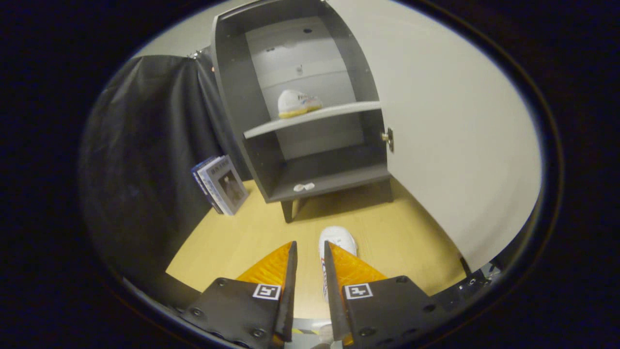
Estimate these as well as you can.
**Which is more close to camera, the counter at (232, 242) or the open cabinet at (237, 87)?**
The open cabinet, I think.

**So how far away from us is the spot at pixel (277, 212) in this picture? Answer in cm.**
55.2 cm or so.

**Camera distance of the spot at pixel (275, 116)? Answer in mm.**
I'd estimate 554 mm.

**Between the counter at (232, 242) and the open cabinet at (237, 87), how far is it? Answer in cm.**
54.1 cm or so.

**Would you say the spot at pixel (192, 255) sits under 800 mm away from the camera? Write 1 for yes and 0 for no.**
1

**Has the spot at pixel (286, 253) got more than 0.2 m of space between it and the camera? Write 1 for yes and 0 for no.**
0

